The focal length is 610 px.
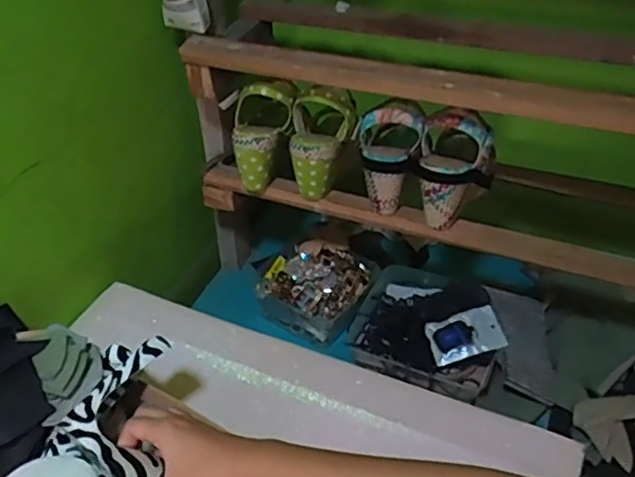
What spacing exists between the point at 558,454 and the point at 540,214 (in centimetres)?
49.4

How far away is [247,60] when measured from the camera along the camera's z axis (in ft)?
2.384

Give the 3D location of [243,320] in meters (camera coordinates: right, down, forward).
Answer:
(-0.136, 0.148, 1.117)

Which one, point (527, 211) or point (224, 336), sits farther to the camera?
point (527, 211)

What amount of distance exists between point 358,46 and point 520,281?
484 millimetres

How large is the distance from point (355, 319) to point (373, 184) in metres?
0.246

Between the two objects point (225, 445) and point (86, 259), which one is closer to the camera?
point (225, 445)

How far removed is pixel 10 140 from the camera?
639 millimetres

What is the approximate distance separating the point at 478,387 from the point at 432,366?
0.067 m

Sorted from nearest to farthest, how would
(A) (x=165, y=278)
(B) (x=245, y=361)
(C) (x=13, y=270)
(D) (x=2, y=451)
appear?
1. (D) (x=2, y=451)
2. (C) (x=13, y=270)
3. (B) (x=245, y=361)
4. (A) (x=165, y=278)

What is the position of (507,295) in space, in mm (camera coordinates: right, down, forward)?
(283, 84, 938)

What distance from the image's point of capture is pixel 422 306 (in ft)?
3.101

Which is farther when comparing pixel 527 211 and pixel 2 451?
pixel 527 211

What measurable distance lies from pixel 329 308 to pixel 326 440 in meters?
0.275

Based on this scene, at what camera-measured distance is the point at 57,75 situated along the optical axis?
0.677m

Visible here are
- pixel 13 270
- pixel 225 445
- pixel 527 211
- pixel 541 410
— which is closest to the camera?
pixel 225 445

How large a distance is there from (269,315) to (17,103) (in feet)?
1.640

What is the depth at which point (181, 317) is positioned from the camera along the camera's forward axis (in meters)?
0.794

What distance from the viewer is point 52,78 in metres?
0.671

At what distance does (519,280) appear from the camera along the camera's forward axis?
105.4cm

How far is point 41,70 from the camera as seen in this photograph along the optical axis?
0.656 meters

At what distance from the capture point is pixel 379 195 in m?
0.778

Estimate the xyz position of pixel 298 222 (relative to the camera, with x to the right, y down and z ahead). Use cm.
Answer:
(-3.5, -3.0, 113.1)
